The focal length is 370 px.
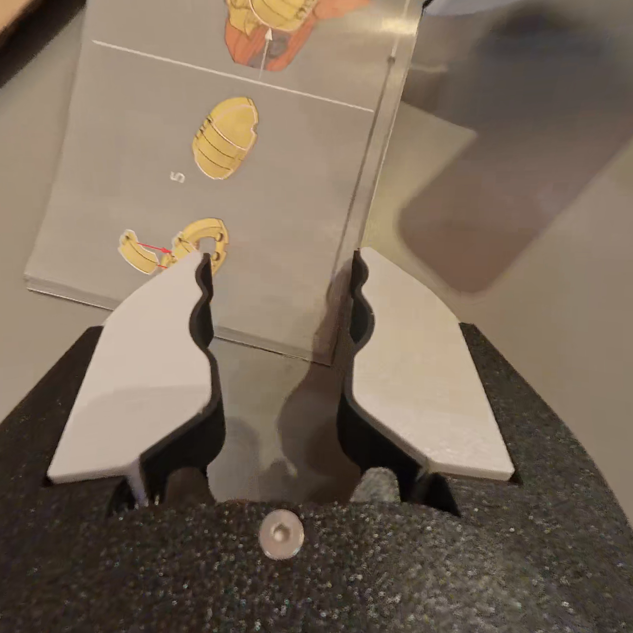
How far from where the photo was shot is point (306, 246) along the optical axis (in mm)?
150

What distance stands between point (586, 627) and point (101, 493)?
6.5cm

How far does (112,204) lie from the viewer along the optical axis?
14.3 cm

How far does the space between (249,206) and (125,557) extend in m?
0.123

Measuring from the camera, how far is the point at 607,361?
16.2 cm

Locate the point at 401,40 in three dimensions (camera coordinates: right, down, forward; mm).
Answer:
(32, -109, 140)

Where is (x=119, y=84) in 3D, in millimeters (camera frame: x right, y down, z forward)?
(-81, -95, 136)

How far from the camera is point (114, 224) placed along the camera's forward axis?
14.3cm

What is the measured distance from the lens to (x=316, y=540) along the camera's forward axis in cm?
5.3

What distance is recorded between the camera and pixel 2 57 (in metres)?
0.145

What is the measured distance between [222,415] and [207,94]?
0.128 metres

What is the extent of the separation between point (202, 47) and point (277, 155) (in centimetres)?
5.2

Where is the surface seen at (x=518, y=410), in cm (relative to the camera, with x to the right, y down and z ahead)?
(3.7, 1.7, 7.6)

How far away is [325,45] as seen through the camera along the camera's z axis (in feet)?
0.452

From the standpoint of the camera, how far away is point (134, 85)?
0.448 feet

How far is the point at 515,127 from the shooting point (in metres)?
0.164
